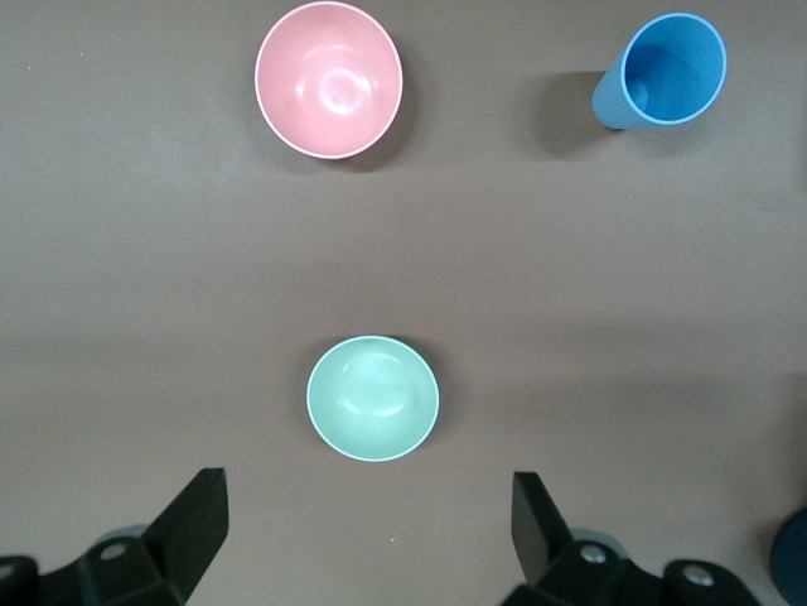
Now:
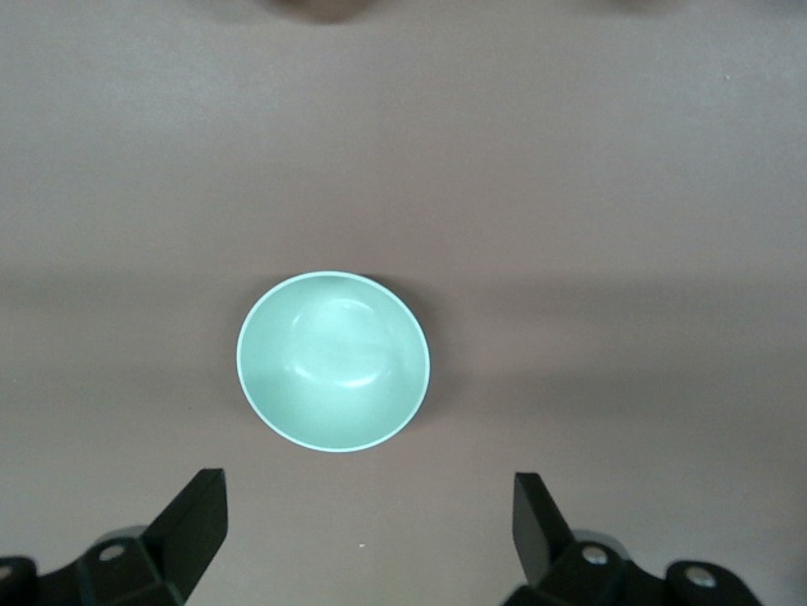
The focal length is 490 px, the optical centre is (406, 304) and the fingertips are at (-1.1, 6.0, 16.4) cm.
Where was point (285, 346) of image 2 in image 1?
[337, 387]
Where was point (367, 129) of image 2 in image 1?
[392, 238]
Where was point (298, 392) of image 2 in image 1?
[346, 419]
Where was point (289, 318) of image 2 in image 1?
[340, 368]
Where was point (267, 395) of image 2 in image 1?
[326, 421]
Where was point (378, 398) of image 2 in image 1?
[403, 422]
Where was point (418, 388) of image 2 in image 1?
[431, 414]
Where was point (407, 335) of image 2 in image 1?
[423, 377]
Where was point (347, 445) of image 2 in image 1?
[381, 456]
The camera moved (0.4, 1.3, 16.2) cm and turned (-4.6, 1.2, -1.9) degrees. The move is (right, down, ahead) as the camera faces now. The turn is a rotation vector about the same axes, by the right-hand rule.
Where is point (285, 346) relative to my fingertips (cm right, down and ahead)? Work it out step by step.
Match in image 1: (337, 387)
Lens distortion: small
Without the rotation = (337, 387) rotated by (4.6, -1.2, 1.9) degrees = (325, 345)
Parallax in x = 325 - 285 = 40 px
Pixels from centre = 325 - 406 = -81 px
Depth = (focal length × move right - pixels from centre × move ahead) / parallax = (490 × 0.4 - (-81) × 16.2) / 40 = (196 - (-1312.2)) / 40 = 1508.2 / 40 = 37.7 cm
Right of the camera = (x - centre x) × depth / focal length = (285 - 406) × 37.7 / 490 = -9.3 cm
Down from the camera = (y - centre y) × depth / focal length = (346 - 304) × 37.7 / 490 = 3.2 cm
From the fingertips = (right, down, depth) - fingertips = (-9.3, 3.2, 37.7) - (-1.1, 6.0, 16.4) = (-8.2, -2.8, 21.3) cm
Between the fingers? no
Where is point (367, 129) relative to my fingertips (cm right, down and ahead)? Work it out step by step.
Match in image 1: (392, 238)
Lens distortion: small
Without the rotation = (392, 238) rotated by (4.6, -1.2, 1.9) degrees = (384, 197)
Parallax in y = 197 - 129 = 68 px
Pixels from centre = 197 - 304 = -107 px
Depth = (focal length × move down - pixels from centre × move ahead) / parallax = (490 × 1.3 - (-107) × 16.2) / 68 = (637 - (-1733.4)) / 68 = 2370.4 / 68 = 34.9 cm
Right of the camera = (x - centre x) × depth / focal length = (367 - 406) × 34.9 / 490 = -2.8 cm
Down from the camera = (y - centre y) × depth / focal length = (129 - 304) × 34.9 / 490 = -12.5 cm
From the fingertips = (right, down, depth) - fingertips = (-2.8, -12.5, 34.9) - (-1.1, 6.0, 16.4) = (-1.7, -18.5, 18.5) cm
Between the fingers? no
